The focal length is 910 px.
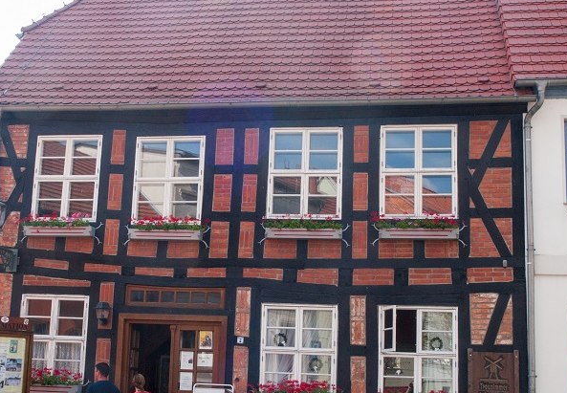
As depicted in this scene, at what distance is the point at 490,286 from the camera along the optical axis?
13.3 meters

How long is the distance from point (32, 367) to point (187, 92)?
5025 mm

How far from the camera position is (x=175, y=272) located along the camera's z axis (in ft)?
46.4

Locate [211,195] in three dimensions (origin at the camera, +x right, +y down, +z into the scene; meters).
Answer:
(-1.14, -0.02, 14.38)

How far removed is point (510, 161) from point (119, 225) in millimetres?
6104

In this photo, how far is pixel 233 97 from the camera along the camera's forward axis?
47.5 ft

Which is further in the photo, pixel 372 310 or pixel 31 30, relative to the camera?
pixel 31 30

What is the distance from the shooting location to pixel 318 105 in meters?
14.3

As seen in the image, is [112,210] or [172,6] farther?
[172,6]

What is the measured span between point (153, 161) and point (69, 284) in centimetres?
240

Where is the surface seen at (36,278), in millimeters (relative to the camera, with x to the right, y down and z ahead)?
(-3944, 1313, 14359)

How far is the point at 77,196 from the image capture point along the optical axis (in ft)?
48.4

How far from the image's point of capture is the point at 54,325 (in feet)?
46.6

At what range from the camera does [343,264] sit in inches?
542

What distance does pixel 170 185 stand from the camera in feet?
47.8

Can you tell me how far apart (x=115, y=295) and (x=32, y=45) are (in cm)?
537

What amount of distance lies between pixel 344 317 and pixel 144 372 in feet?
11.4

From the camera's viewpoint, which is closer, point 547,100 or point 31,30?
point 547,100

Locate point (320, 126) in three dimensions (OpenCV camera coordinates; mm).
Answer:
(580, -1091, 14368)

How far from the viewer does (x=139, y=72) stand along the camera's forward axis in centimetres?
1554

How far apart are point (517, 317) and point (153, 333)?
571 centimetres
